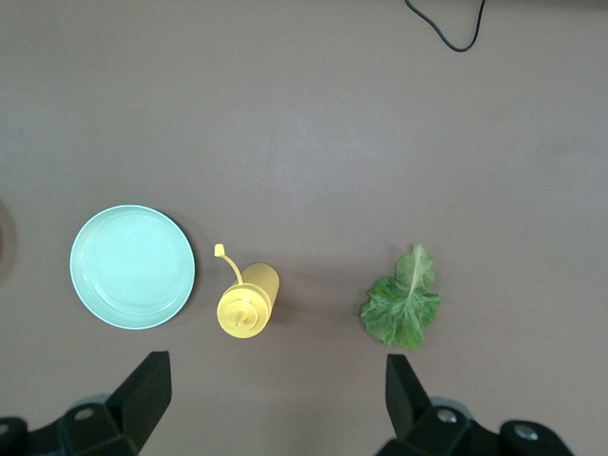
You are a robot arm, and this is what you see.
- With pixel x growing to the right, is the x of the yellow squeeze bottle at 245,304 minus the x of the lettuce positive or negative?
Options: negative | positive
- negative
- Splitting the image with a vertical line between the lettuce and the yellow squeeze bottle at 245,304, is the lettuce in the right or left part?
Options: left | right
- right
